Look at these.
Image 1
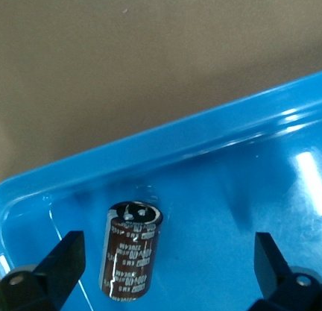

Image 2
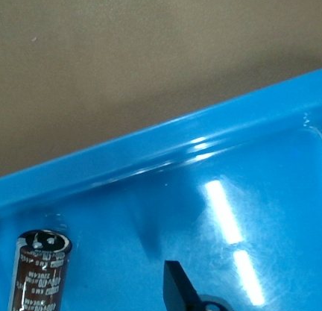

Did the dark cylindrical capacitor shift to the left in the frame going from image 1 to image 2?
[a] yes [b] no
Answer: a
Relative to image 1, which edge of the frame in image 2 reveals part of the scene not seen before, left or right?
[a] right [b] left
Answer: a
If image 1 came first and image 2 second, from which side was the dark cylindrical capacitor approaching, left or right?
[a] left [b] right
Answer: b
